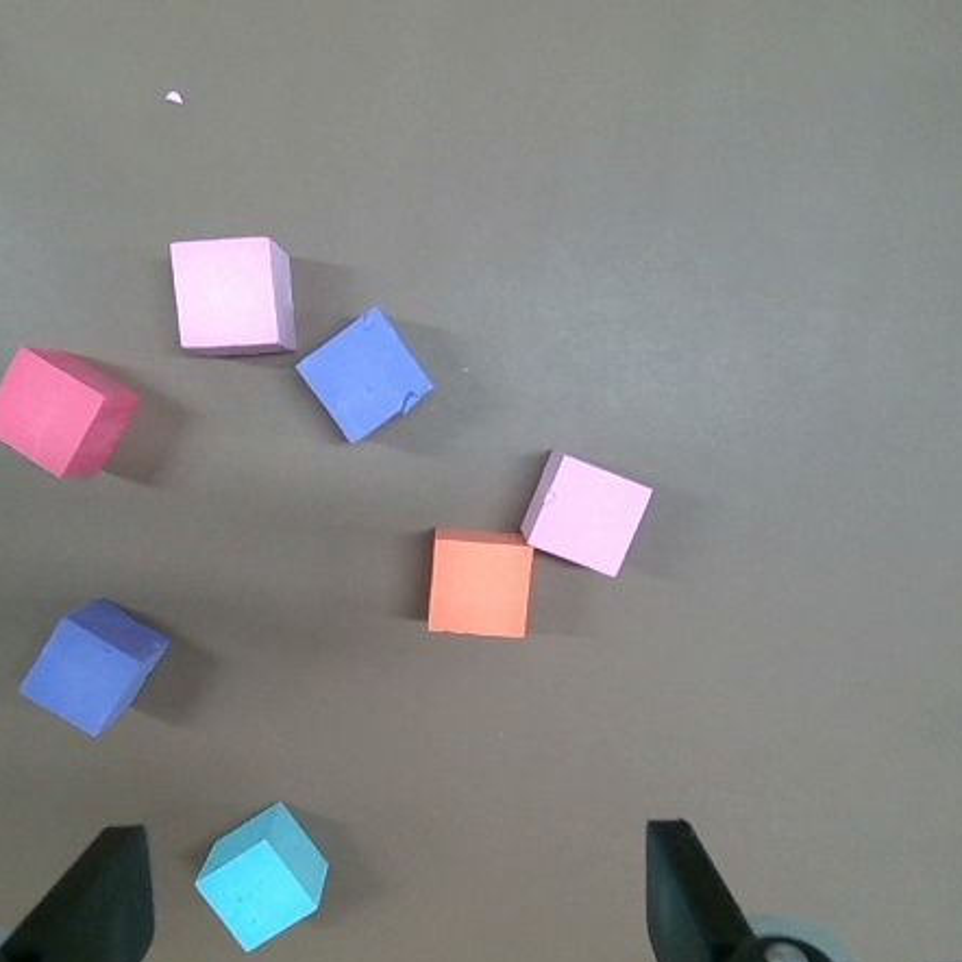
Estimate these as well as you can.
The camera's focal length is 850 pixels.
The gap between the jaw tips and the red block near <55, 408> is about 440 mm.
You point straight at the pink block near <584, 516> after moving 93 mm to the right and 24 mm up.
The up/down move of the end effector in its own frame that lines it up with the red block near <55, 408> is 91 mm up.
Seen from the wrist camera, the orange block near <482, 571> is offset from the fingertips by 30 mm to the right.
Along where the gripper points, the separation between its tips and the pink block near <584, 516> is 361 mm.
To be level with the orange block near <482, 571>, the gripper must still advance 362 mm.
